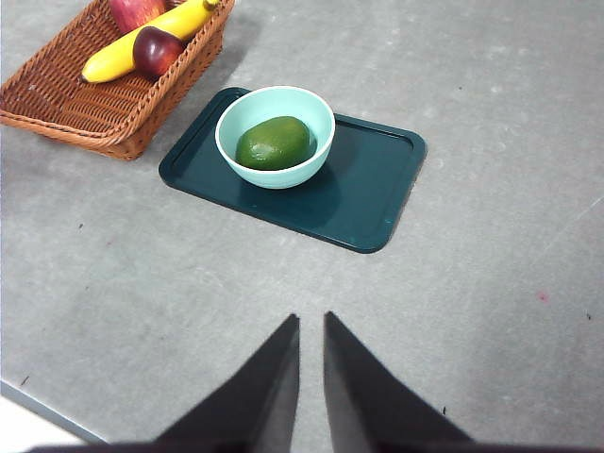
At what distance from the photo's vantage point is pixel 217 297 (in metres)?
0.395

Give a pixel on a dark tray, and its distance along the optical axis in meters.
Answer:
(377, 198), 0.437 meters

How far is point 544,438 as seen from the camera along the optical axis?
0.312 m

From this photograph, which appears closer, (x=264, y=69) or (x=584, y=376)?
(x=584, y=376)

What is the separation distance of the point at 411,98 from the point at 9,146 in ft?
1.636

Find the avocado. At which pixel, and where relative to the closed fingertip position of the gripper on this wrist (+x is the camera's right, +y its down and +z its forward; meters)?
(274, 142), offset (-0.036, -0.112, 0.300)

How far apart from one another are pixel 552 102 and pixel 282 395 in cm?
53.1

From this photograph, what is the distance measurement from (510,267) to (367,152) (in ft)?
0.617

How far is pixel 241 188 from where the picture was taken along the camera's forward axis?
1.511 ft

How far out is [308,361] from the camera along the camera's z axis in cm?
35.6

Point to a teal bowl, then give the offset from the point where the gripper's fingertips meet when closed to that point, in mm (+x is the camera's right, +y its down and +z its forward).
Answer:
(226, 128), offset (-87, -129, 316)

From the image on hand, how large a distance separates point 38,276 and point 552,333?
1.560 ft

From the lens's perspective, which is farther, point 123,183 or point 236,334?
point 123,183

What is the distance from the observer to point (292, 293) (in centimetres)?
39.1

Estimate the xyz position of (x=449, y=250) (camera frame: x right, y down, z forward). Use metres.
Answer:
(0.132, 0.024, 0.402)

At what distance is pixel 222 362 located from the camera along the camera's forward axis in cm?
36.2

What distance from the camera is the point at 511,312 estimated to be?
1.199ft

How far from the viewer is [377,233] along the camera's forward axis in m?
0.410

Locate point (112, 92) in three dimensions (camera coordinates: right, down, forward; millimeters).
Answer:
(-253, -170, 550)
